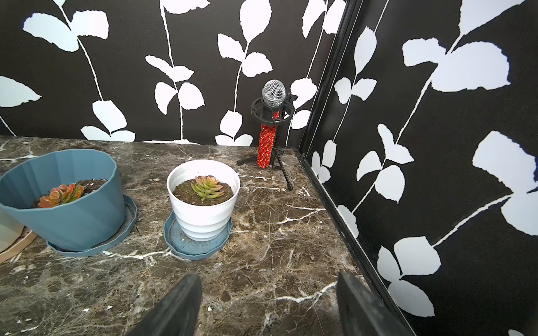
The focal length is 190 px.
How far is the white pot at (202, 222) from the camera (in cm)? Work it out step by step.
Real size: about 14.9 cm
Opposite edges: (197, 160), (217, 235)
Apparent size = sqrt((217 - 197)^2 + (235 - 160)^2) = 78 px
Distance = focal length * real size / apparent size = 190 * 14.9 / 78 = 36.3 cm
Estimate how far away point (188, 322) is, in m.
0.082
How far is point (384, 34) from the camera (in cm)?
45.5
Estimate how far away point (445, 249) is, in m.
0.341
